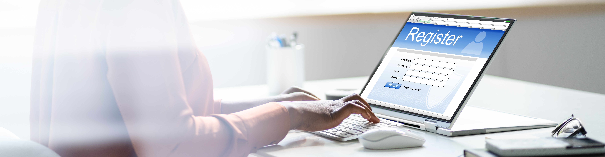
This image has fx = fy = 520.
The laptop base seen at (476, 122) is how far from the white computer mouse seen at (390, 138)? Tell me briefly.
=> 25.0 cm
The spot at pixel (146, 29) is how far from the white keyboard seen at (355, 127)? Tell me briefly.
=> 40.2 cm
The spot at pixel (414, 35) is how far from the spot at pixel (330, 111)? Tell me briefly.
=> 27.2 cm
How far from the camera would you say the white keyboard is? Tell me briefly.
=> 92.6 cm, roughly.
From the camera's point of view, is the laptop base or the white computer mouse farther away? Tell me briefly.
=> The laptop base, I'd say.
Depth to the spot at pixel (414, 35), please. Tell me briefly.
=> 104.9 cm, roughly.
